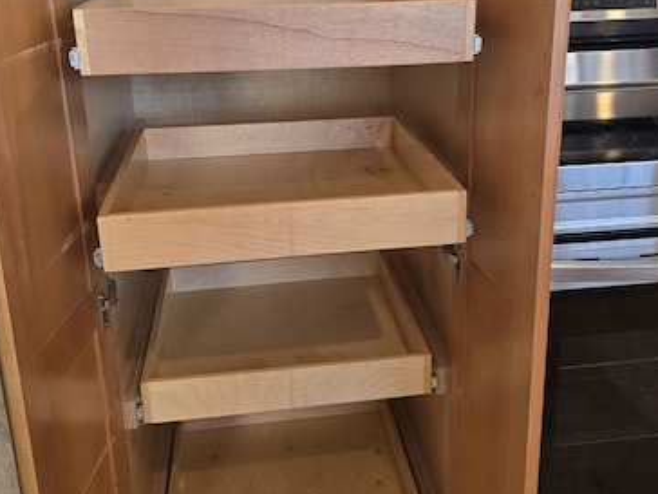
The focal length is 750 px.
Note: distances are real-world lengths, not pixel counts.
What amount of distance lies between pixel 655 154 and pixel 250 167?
0.76m

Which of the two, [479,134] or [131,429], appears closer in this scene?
[479,134]

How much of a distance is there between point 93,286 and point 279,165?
17.6 inches

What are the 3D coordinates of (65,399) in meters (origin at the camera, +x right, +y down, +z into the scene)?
(-0.37, 0.21, 1.11)

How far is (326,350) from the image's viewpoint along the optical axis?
4.94 ft

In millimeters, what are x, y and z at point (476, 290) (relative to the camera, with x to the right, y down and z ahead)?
(253, 73, 1290)

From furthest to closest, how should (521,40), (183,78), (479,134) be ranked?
1. (183,78)
2. (479,134)
3. (521,40)

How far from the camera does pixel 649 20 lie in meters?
1.54

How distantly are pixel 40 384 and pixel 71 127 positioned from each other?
0.38 m

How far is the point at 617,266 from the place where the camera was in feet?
3.98

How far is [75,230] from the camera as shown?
116 centimetres

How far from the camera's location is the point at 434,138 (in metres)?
1.45

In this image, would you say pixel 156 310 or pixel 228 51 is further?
pixel 156 310

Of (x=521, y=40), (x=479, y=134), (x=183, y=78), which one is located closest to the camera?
(x=521, y=40)

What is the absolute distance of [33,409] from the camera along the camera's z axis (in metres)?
0.98

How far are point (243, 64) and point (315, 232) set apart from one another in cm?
28

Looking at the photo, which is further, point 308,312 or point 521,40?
point 308,312

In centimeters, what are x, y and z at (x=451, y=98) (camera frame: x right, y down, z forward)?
(22, -27, 133)

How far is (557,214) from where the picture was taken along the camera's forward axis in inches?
46.5

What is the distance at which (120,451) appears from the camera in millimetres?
1387

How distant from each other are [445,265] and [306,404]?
0.37 meters

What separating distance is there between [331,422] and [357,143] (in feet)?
2.46

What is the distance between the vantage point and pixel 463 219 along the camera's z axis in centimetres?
117
